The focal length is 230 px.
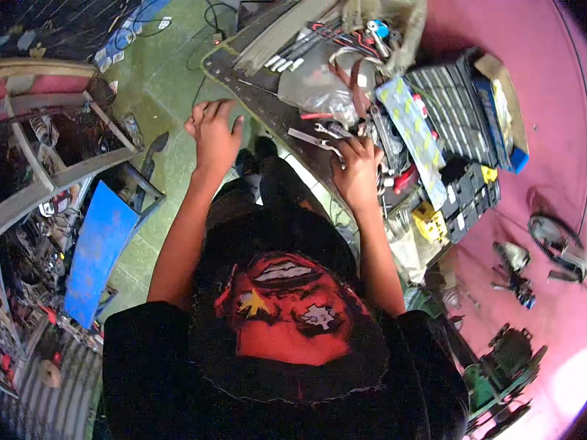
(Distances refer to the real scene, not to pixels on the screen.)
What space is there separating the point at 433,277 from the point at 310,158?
1.33 meters

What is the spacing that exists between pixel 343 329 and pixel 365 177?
0.24m

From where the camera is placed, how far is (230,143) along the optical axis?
0.36 metres

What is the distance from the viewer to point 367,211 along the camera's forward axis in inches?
14.94

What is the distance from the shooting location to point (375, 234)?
38.2cm

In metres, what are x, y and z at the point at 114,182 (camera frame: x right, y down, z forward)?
(-1.118, -0.237, 1.080)

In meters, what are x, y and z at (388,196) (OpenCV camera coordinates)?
(0.276, -0.069, 0.612)

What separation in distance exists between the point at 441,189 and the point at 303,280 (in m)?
0.49

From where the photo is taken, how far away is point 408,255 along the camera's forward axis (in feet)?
2.15

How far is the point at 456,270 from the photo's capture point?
53.39 inches

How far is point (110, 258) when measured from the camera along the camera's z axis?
821mm

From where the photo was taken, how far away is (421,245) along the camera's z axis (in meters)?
0.73

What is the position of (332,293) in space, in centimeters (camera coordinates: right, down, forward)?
(5.5, 10.3, 30.2)

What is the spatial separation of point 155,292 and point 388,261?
400mm

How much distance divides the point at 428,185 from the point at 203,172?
53.4 cm

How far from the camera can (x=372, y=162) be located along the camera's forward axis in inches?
14.59

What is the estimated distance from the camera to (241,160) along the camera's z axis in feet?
4.04

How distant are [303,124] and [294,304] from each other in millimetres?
531
